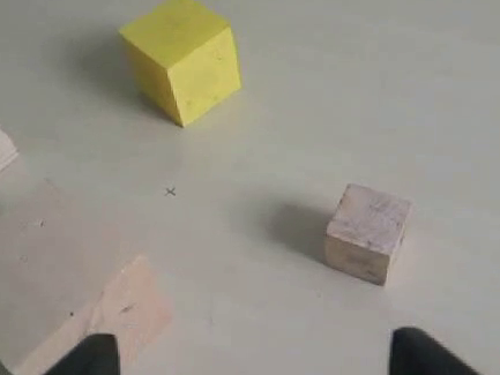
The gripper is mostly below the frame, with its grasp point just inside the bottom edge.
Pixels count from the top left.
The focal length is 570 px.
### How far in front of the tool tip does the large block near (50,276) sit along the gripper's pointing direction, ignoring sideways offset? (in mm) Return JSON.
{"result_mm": 152}

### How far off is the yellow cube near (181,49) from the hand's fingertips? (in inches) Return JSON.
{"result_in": 12.4}

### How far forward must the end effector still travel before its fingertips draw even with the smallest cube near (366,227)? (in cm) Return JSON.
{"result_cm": 19.6}

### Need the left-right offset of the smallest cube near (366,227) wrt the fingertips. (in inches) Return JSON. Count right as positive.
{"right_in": 2.7}

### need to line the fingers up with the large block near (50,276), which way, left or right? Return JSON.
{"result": "left"}

